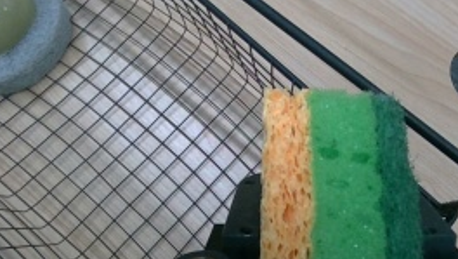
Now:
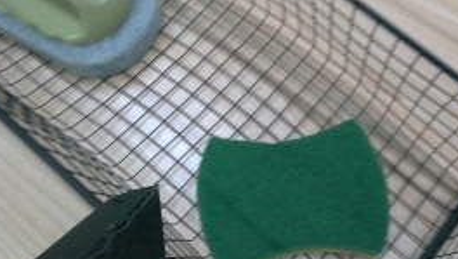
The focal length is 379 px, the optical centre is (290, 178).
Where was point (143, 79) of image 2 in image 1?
[49, 97]
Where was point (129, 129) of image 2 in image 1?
[31, 153]
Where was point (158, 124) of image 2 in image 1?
[64, 148]
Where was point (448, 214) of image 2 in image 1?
hidden
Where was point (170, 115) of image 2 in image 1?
[78, 138]
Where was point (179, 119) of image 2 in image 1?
[87, 142]
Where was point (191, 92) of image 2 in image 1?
[101, 114]
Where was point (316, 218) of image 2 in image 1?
out of view
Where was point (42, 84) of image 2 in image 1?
out of view
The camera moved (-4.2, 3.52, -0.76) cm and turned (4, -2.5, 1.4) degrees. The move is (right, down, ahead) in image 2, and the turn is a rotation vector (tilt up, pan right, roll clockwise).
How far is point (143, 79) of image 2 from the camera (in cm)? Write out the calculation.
Match in image 1: (49, 97)
Lens distortion: small
Without the rotation = (49, 97) rotated by (-4, 2.5, -1.4) degrees = (73, 131)
Disparity in x = 73 - 143 = -70 px
Pixels from centre = 73 - 290 = -217 px
Depth = (focal length * move right - pixels from centre * move ahead) / disparity = (379 * (-4.2) - (-217) * (-0.76)) / (-70) = (-1591.8 - 164.92) / (-70) = -1756.72 / (-70) = 25.1 cm
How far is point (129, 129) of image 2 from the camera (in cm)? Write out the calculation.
Match in image 1: (31, 153)
Lens distortion: small
Without the rotation = (31, 153) rotated by (-4, 2.5, -1.4) degrees = (55, 186)
Disparity in x = 55 - 129 = -74 px
Pixels from centre = 55 - 290 = -235 px
Depth = (focal length * move right - pixels from centre * move ahead) / disparity = (379 * (-4.2) - (-235) * (-0.76)) / (-74) = (-1591.8 - 178.6) / (-74) = -1770.4 / (-74) = 23.9 cm
